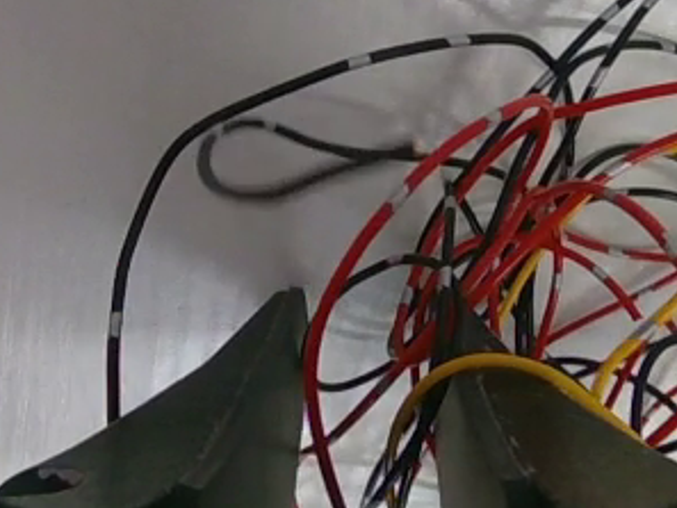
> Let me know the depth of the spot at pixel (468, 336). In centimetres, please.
11.8
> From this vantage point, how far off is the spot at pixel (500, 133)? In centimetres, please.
13.5
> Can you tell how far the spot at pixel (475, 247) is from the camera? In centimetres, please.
14.2
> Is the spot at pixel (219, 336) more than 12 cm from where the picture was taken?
Yes.
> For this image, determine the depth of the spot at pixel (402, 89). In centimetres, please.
13.3
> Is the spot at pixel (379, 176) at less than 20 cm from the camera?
Yes.
